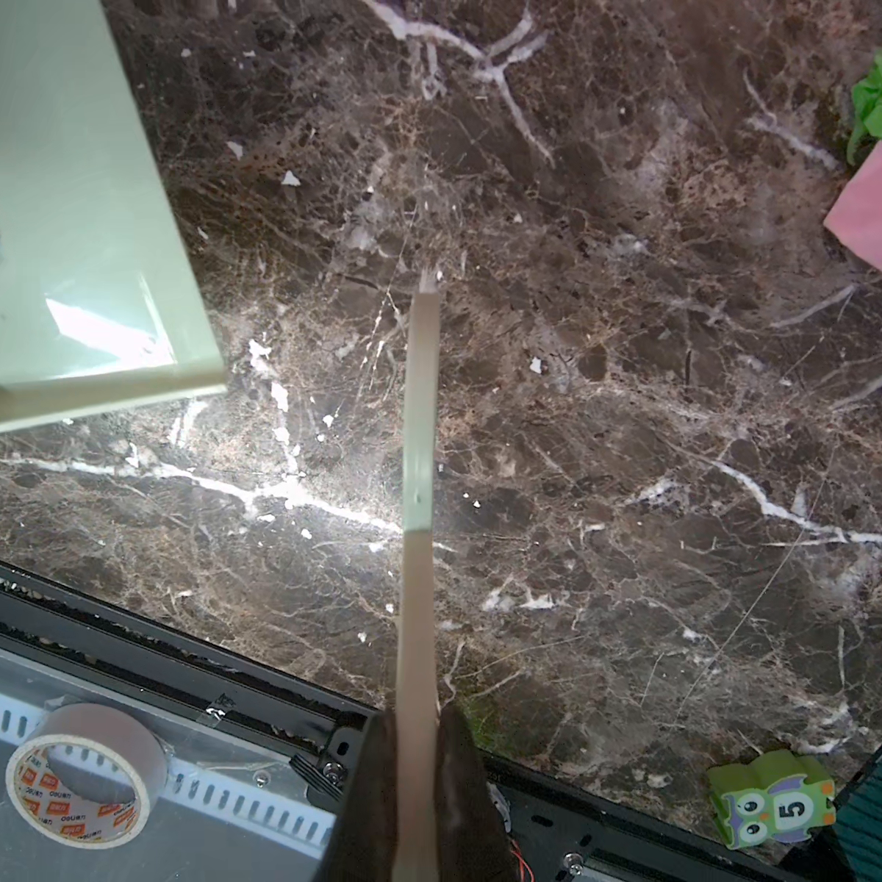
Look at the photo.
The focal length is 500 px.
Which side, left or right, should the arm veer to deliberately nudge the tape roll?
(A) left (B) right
A
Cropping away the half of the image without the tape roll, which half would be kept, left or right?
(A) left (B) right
A
